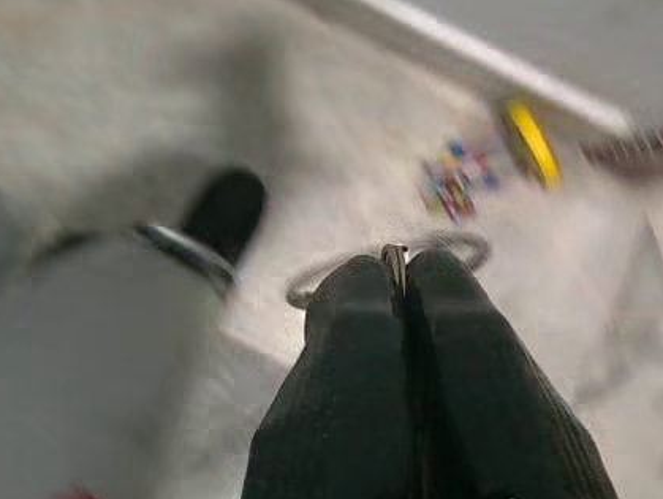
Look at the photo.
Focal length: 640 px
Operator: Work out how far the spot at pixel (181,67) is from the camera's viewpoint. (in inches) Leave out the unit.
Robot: 25.0
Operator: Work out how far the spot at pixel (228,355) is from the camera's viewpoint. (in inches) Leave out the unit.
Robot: 26.0
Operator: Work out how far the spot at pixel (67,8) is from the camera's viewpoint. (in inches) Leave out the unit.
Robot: 24.6
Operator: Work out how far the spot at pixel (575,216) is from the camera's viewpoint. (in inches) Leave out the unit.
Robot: 26.6
